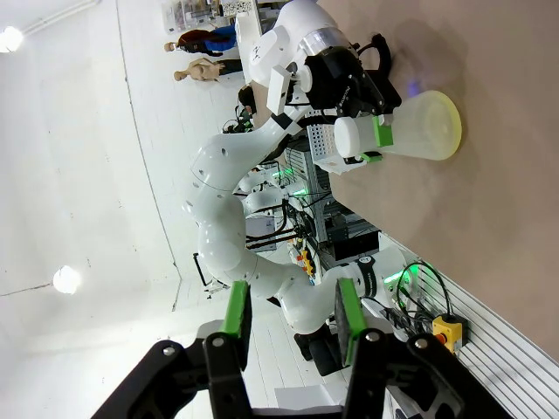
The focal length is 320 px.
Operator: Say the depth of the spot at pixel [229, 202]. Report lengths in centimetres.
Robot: 65.5
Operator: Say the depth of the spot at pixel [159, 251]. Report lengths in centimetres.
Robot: 429.1
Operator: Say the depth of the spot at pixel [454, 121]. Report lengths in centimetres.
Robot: 38.7
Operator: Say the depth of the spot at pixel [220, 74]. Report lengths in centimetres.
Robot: 352.6
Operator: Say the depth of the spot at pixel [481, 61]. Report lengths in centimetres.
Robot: 30.3
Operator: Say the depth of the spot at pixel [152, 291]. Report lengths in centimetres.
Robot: 438.6
